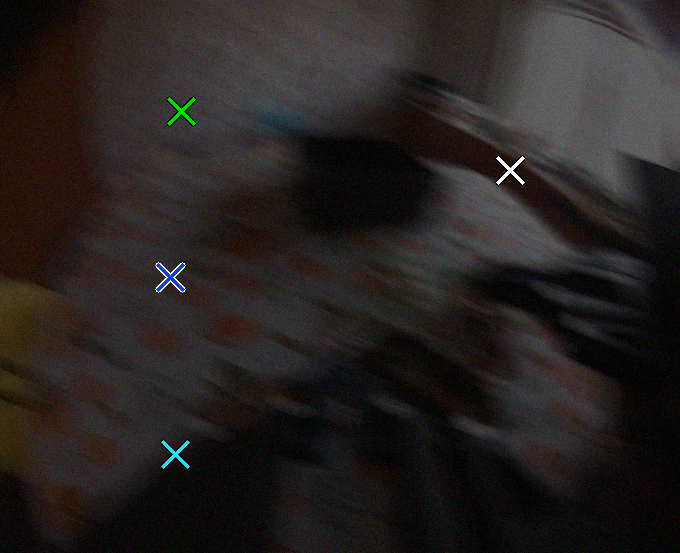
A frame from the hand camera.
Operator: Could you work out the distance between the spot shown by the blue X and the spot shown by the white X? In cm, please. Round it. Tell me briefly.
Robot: Somewhere around 154 centimetres.
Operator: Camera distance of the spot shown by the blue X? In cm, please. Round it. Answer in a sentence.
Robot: The spot shown by the blue X sits about 17 centimetres away.
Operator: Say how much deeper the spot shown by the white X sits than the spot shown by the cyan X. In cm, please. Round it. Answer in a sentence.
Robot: It's 104 centimetres farther away.
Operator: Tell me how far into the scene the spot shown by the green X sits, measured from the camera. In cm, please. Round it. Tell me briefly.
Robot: 129 centimetres or so.
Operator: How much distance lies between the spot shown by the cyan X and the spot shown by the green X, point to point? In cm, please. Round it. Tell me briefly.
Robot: ~212 centimetres
